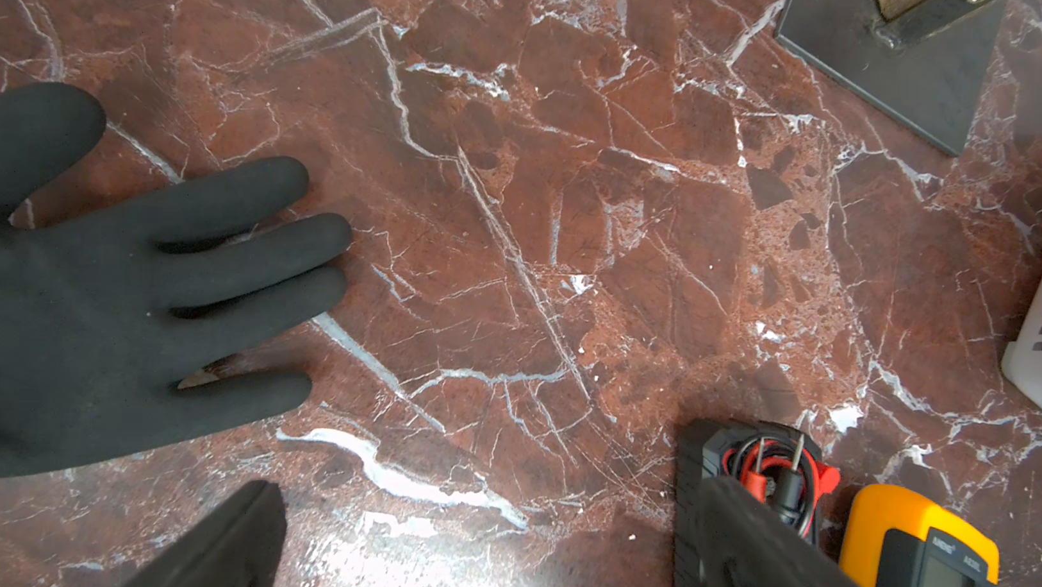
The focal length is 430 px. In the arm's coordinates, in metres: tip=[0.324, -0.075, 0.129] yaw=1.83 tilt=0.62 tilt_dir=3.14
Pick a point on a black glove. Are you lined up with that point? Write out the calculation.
Black glove: pixel (44, 335)
Where the gripper would land if lowered straight down: (444, 398)
Offset right in the picture ≈ -0.151 m
Offset up in the picture ≈ 0.032 m
Picture right, in the arm's axes = (cos(yaw), sin(yaw)) = (cos(1.83), sin(1.83)) = (-0.256, 0.967)
Picture up, in the arm's axes = (-sin(yaw), cos(yaw)) = (-0.967, -0.256)
Move = offset right × picture right + offset up × picture up = -0.151 × (-0.256, 0.967) + 0.032 × (-0.967, -0.256) = (0.008, -0.154) m
Target = tip + move = (0.324, -0.075) + (0.008, -0.154) = (0.332, -0.229) m
Distance to move = √(0.008² + (-0.154)²) = 0.154 m
Lined up (within 0.02 m)? 0.154 ≥ 0.02, so no
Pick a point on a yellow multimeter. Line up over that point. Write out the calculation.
Yellow multimeter: pixel (920, 559)
Where the gripper would land if lowered straight down: (444, 398)
Offset right in the picture ≈ 0.220 m
Offset up in the picture ≈ -0.069 m
Picture right, in the arm's axes = (cos(yaw), sin(yaw)) = (cos(1.83), sin(1.83)) = (-0.256, 0.967)
Picture up, in the arm's axes = (-sin(yaw), cos(yaw)) = (-0.967, -0.256)
Move = offset right × picture right + offset up × picture up = 0.220 × (-0.256, 0.967) + (-0.069) × (-0.967, -0.256) = (0.010, 0.230) m
Target = tip + move = (0.324, -0.075) + (0.010, 0.230) = (0.334, 0.155) m
Distance to move = √(0.010² + 0.230²) = 0.230 m
Lined up already (within 0.02 m)? 0.230 ≥ 0.02, so no
